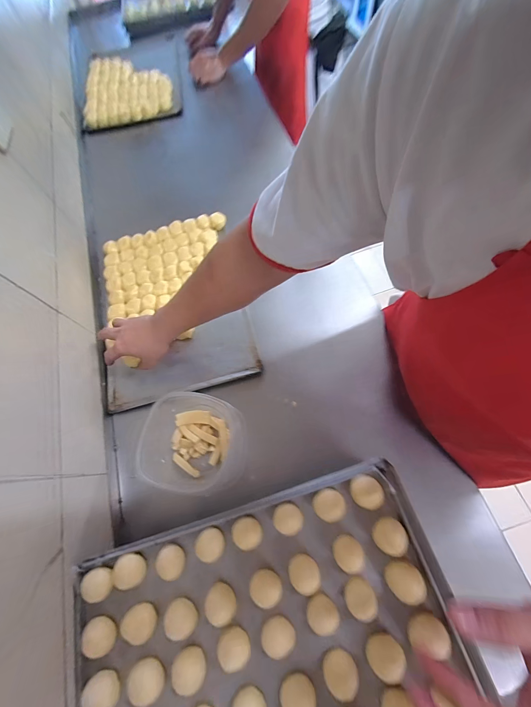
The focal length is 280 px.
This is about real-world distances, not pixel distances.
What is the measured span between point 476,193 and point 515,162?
0.80 inches

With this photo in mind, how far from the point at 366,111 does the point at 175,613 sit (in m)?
0.53

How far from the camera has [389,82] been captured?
0.14 m

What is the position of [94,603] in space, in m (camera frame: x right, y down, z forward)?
(-0.222, 0.326, 0.359)

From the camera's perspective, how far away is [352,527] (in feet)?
1.24

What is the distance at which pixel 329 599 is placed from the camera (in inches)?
13.38

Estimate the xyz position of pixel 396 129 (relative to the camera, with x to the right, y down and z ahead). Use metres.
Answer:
(0.072, -0.124, 0.153)

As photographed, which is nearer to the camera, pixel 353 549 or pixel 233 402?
pixel 353 549

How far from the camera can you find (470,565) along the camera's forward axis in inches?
16.80

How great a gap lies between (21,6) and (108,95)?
0.27 meters

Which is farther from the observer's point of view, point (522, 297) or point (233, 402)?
point (233, 402)

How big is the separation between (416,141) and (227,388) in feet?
1.54

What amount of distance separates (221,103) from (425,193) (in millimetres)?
1171

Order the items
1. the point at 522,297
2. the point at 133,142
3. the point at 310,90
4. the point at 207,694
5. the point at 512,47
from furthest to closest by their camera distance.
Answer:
the point at 310,90
the point at 133,142
the point at 207,694
the point at 522,297
the point at 512,47

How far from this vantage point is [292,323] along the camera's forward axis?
608 millimetres

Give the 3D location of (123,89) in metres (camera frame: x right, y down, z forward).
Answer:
(-0.493, -0.917, 0.957)

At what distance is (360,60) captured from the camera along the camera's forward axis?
16.3cm

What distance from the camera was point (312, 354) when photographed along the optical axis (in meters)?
0.58

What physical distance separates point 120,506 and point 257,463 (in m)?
0.27

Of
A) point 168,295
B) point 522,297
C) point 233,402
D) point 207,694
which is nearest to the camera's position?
point 522,297

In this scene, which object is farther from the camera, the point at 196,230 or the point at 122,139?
the point at 122,139

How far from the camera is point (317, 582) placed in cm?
33.5

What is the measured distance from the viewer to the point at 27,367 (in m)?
0.46
